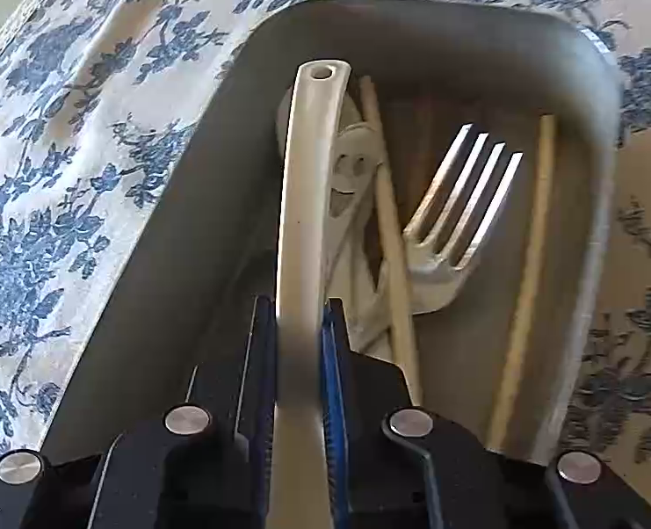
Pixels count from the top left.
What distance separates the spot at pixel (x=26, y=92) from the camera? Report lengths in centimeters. approximately 30.3 centimeters
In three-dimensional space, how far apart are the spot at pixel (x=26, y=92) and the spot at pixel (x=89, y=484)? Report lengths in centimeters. approximately 31.3 centimeters
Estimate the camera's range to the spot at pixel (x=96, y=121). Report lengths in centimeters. approximately 26.3 centimeters
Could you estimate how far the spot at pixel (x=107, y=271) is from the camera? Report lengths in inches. approximately 8.7 inches
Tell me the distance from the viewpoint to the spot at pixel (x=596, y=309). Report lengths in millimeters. approximately 159 millimeters
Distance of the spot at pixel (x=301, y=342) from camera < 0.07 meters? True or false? false
